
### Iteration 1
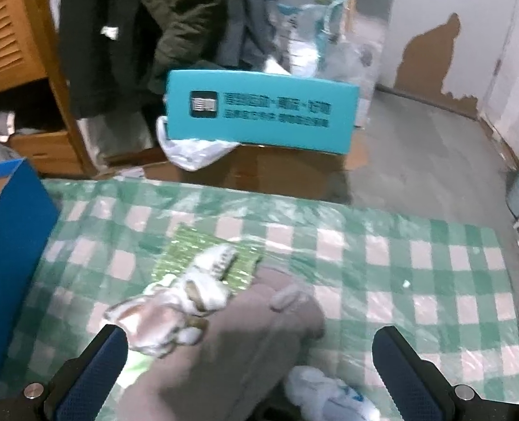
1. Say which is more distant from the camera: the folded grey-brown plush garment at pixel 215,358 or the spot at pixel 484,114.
spot at pixel 484,114
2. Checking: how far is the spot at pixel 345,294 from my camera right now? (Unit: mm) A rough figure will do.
302
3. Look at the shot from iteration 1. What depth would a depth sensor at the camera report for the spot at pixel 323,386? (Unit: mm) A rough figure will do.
210

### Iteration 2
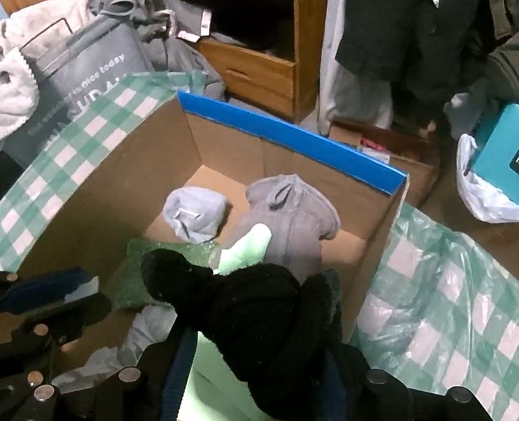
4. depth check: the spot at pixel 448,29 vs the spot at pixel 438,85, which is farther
spot at pixel 438,85
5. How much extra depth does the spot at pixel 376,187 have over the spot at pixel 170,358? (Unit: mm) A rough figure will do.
134
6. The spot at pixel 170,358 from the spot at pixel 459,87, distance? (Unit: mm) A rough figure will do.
555
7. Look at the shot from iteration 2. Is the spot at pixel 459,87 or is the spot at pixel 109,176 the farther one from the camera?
spot at pixel 459,87
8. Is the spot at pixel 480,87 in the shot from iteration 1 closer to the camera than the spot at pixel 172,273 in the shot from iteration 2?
no
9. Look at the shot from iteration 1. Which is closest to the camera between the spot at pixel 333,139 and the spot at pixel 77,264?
spot at pixel 77,264
